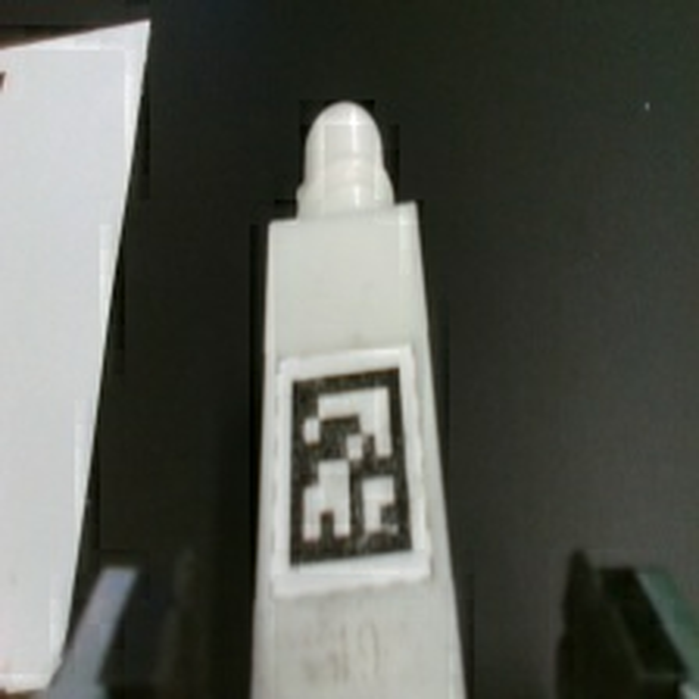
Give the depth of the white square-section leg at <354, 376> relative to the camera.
8.8 centimeters
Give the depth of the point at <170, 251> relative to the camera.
14.2 centimeters
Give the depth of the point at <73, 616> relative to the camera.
10.7 centimeters
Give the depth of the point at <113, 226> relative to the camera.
14.6 centimeters
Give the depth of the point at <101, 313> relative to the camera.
13.5 centimeters
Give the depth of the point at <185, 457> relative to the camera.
11.9 centimeters
